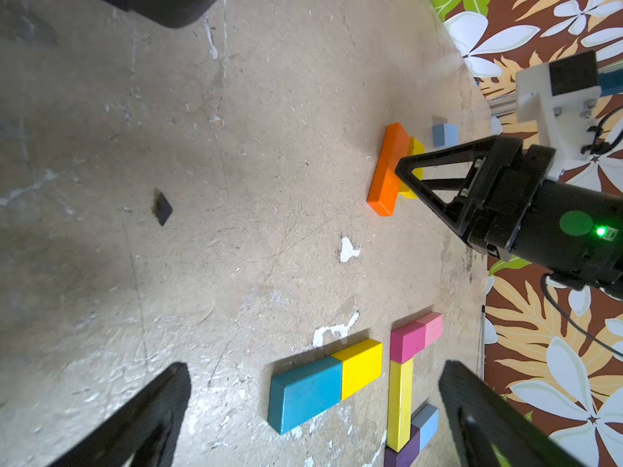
Sideways, where's the teal block at pixel (x=305, y=390) compared to the fingertips in cm? Reply in plain English. -> 1.0 cm left.
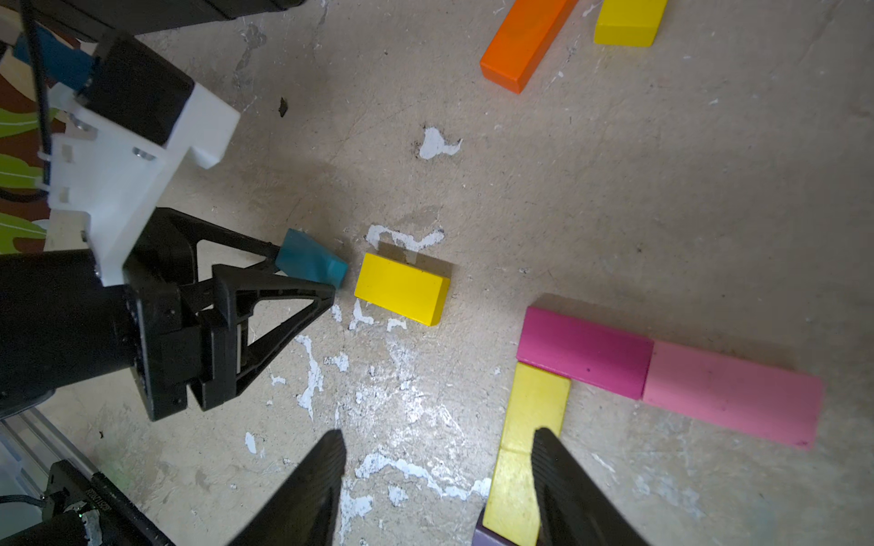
Sideways, where's the orange block at pixel (x=535, y=19) compared to the fingertips in cm? Reply in plain English. -> 5.7 cm right.
